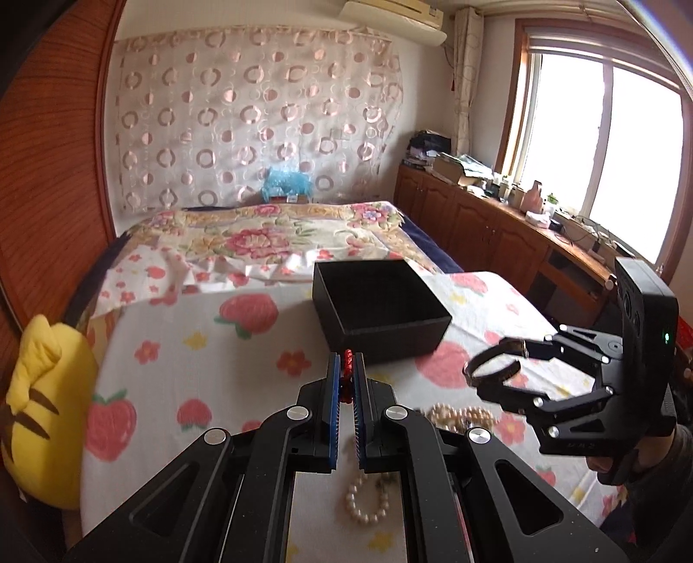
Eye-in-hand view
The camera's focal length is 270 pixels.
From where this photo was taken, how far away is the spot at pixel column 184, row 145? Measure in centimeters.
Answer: 144.4 cm.
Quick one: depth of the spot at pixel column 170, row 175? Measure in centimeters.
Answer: 152.5 cm.
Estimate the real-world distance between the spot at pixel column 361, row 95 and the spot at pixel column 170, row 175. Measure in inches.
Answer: 62.0 in.
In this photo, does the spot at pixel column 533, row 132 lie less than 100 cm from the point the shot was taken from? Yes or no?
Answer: No.
